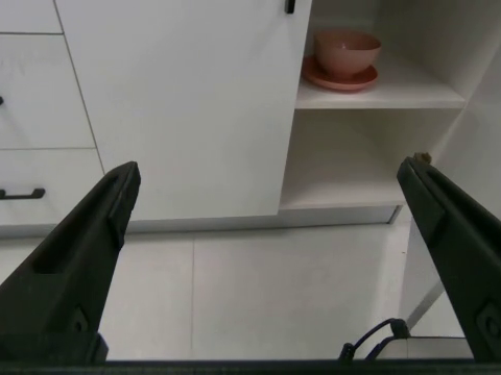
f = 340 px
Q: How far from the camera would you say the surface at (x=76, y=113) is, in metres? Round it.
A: Approximately 0.61 metres.
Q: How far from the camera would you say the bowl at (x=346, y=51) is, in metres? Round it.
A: Approximately 0.69 metres.
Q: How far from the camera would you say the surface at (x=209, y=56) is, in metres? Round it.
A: Approximately 0.57 metres.
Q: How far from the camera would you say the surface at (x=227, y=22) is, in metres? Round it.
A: Approximately 0.54 metres.
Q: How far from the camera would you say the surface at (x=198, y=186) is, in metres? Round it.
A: Approximately 0.75 metres.
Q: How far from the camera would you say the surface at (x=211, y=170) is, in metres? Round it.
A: Approximately 0.72 metres.
